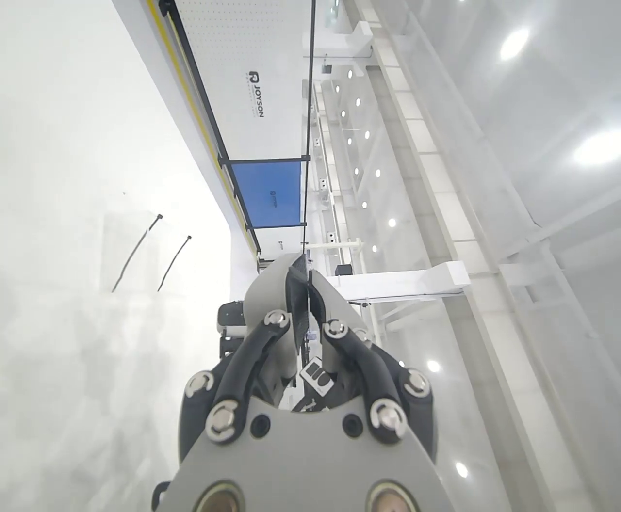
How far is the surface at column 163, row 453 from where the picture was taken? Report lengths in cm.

30.6 cm.

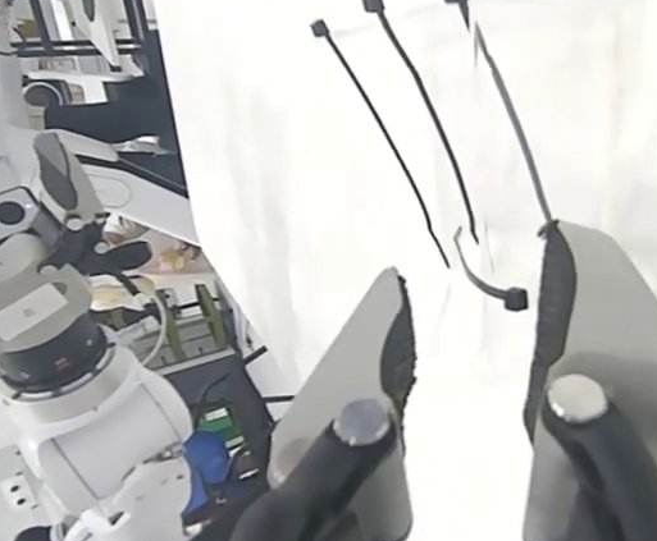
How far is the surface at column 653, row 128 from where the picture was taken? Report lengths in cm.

11.2 cm.

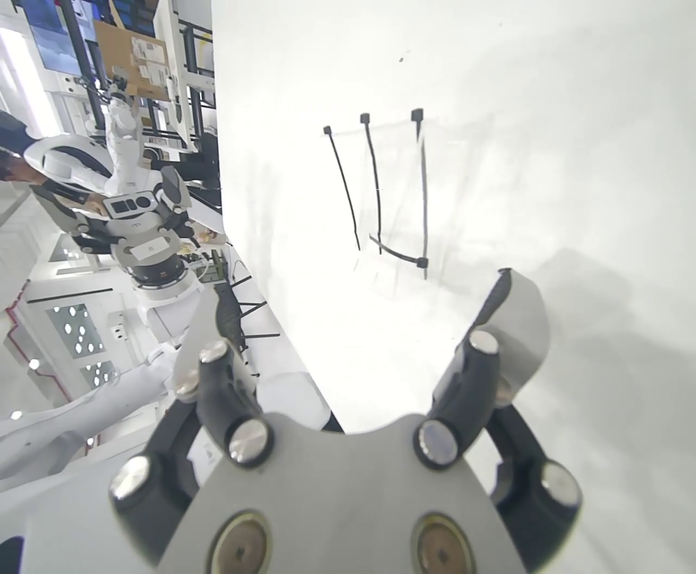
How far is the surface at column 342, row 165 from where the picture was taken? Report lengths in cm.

21.2 cm.

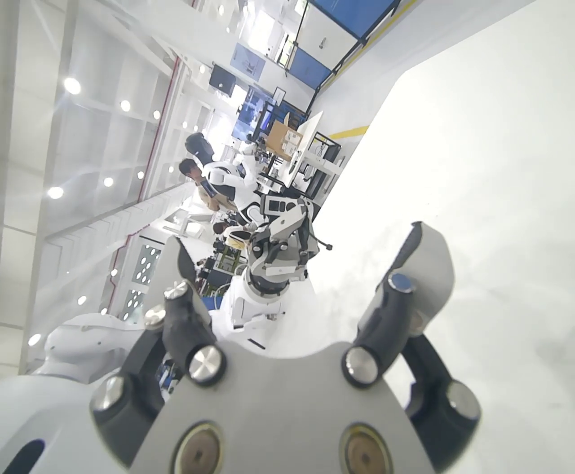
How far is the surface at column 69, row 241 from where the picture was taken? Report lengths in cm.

350.6 cm.

